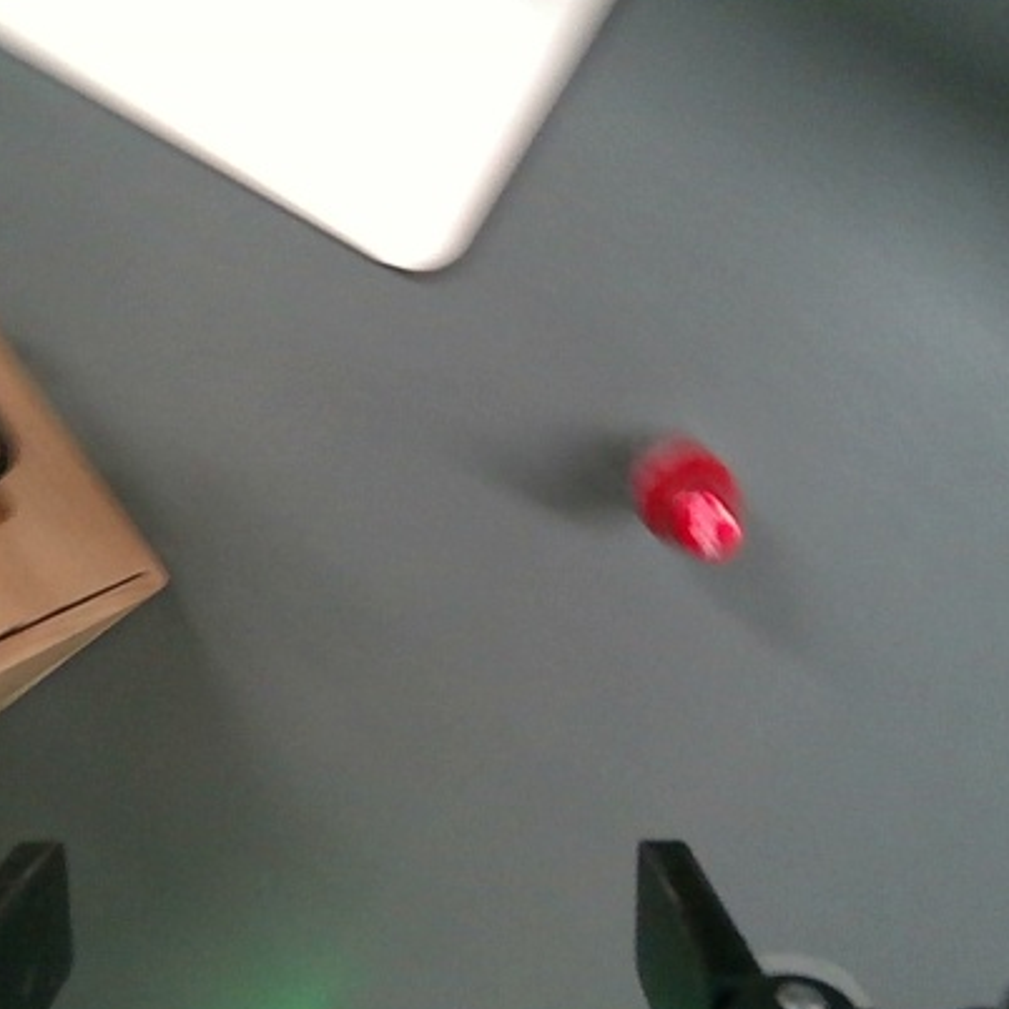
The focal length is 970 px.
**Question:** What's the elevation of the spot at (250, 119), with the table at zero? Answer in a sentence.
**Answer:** Its height is 0.0 cm.

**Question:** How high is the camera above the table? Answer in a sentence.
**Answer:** It's 61.9 cm up.

